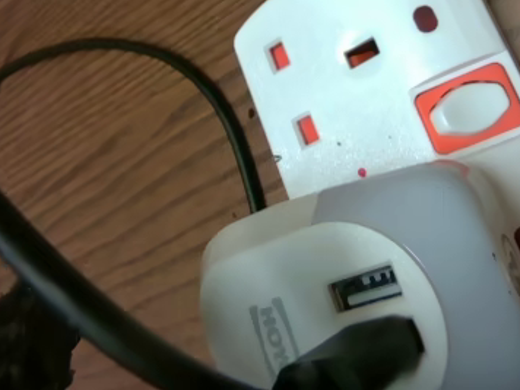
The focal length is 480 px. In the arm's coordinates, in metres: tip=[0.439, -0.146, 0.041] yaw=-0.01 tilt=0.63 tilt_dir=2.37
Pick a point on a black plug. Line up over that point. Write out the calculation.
Black plug: pixel (354, 357)
Going straight down, the gripper lands at: (305, 301)
Error right in the picture ≈ 0.020 m
Error up in the picture ≈ 0.004 m
Picture right, in the arm's axes = (cos(yaw), sin(yaw)) = (cos(-0.01), sin(-0.01)) = (1.000, -0.010)
Picture up, in the arm's axes = (-sin(yaw), cos(yaw)) = (0.010, 1.000)
Move = error right * picture right + error up * picture up = 0.020 * (1.000, -0.010) + 0.004 * (0.010, 1.000) = (0.020, 0.004) m
Goal = tip + move = (0.439, -0.146) + (0.020, 0.004) = (0.459, -0.142) m
Length of the move = sqrt(0.020^2 + 0.004^2) = 0.02040 m
Lined up to begin with (within 0.02 m)? 0.02040 >= 0.02, so no
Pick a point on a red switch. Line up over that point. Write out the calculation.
Red switch: pixel (472, 111)
Going straight down, the gripper lands at: (305, 301)
Error right in the picture ≈ 0.028 m
Error up in the picture ≈ 0.039 m
Picture right, in the arm's axes = (cos(yaw), sin(yaw)) = (cos(-0.01), sin(-0.01)) = (1.000, -0.010)
Picture up, in the arm's axes = (-sin(yaw), cos(yaw)) = (0.010, 1.000)
Move = error right * picture right + error up * picture up = 0.028 * (1.000, -0.010) + 0.039 * (0.010, 1.000) = (0.028, 0.039) m
Goal = tip + move = (0.439, -0.146) + (0.028, 0.039) = (0.467, -0.107) m
Length of the move = sqrt(0.028^2 + 0.039^2) = 0.048 m
Lined up to begin with (within 0.02 m)? 0.048 >= 0.02, so no
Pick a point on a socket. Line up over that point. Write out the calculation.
Socket: pixel (341, 28)
Going straight down, the gripper lands at: (305, 301)
Error right in the picture ≈ -0.005 m, after correcting for the viewing angle (in raw pixels, the point is right of the landing spot)
Error up in the picture ≈ 0.060 m
Picture right, in the arm's axes = (cos(yaw), sin(yaw)) = (cos(-0.01), sin(-0.01)) = (1.000, -0.010)
Picture up, in the arm's axes = (-sin(yaw), cos(yaw)) = (0.010, 1.000)
Move = error right * picture right + error up * picture up = -0.005 * (1.000, -0.010) + 0.060 * (0.010, 1.000) = (-0.004, 0.060) m
Goal = tip + move = (0.439, -0.146) + (-0.004, 0.060) = (0.435, -0.086) m
Length of the move = sqrt((-0.004)^2 + 0.060^2) = 0.060 m
Lined up to begin with (within 0.02 m)? 0.060 >= 0.02, so no
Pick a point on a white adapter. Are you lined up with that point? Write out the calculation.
White adapter: pixel (457, 238)
Going straight down, the gripper lands at: (305, 301)
Error right in the picture ≈ 0.030 m
Error up in the picture ≈ 0.017 m
Picture right, in the arm's axes = (cos(yaw), sin(yaw)) = (cos(-0.01), sin(-0.01)) = (1.000, -0.010)
Picture up, in the arm's axes = (-sin(yaw), cos(yaw)) = (0.010, 1.000)
Move = error right * picture right + error up * picture up = 0.030 * (1.000, -0.010) + 0.017 * (0.010, 1.000) = (0.030, 0.017) m
Goal = tip + move = (0.439, -0.146) + (0.030, 0.017) = (0.469, -0.129) m
Length of the move = sqrt(0.030^2 + 0.017^2) = 0.034 m
Lined up (within 0.02 m)? 0.034 >= 0.02, so no
